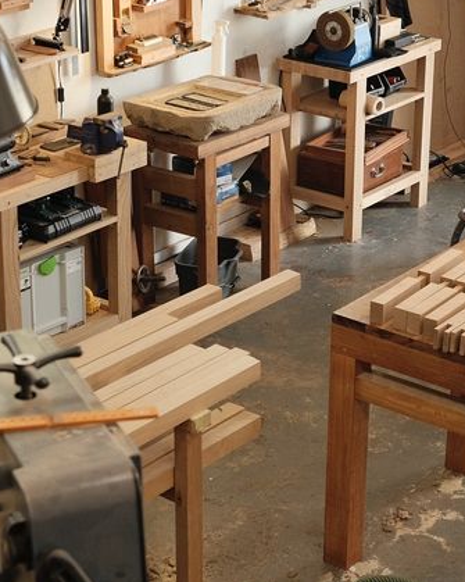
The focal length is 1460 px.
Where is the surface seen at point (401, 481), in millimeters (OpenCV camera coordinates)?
(652, 731, 5590)

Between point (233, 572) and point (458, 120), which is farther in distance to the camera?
point (458, 120)

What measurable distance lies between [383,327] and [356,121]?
3005 millimetres

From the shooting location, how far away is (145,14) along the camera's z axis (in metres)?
6.89

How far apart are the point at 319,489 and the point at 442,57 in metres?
3.97

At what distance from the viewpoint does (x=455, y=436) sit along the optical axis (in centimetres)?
557

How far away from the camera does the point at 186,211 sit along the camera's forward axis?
22.4 ft

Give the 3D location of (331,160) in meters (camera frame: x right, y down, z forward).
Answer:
(0.53, -0.70, 7.81)

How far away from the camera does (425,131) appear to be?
8.18 meters

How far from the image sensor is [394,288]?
15.8ft

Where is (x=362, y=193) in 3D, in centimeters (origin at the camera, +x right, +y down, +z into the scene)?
(71, -53, 784)

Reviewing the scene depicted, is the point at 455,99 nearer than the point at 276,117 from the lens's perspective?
No

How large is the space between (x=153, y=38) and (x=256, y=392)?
1825mm

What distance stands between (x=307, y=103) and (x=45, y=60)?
2043mm

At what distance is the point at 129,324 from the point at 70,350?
2.54m

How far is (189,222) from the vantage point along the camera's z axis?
6765mm

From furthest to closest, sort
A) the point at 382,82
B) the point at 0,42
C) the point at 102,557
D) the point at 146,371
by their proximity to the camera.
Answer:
the point at 382,82, the point at 146,371, the point at 0,42, the point at 102,557

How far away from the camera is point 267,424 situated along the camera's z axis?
5993mm

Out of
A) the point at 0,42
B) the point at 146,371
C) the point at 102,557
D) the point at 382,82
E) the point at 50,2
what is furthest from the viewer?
the point at 382,82

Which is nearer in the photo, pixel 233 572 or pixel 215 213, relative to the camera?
pixel 233 572

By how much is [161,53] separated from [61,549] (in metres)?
5.25

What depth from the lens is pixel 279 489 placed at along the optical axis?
5.53 meters

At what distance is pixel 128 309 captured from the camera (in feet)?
21.3
